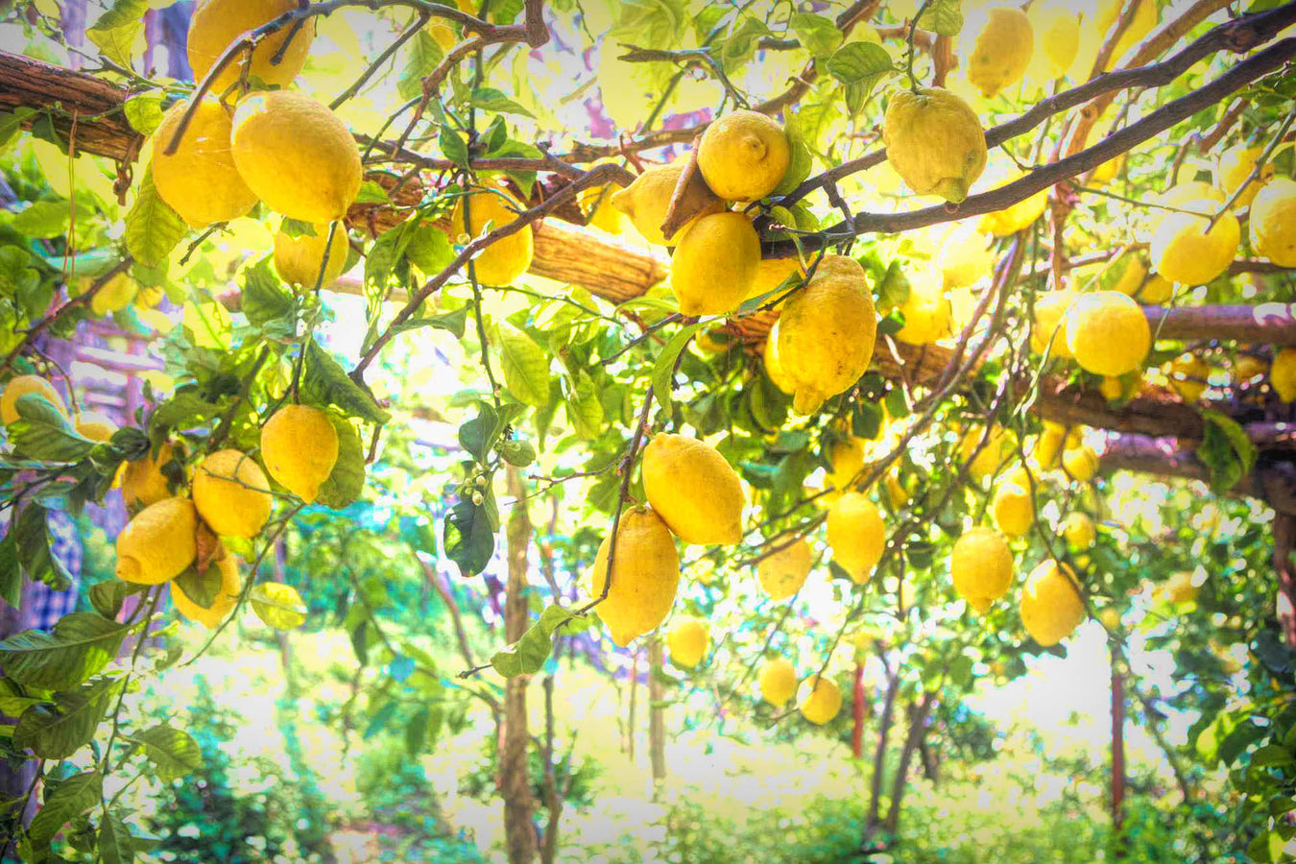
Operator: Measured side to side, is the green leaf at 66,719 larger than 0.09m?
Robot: No.
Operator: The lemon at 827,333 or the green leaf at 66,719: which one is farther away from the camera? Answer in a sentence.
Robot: The farther one is the green leaf.
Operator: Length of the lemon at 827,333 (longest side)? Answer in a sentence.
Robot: It's 0.099m long.
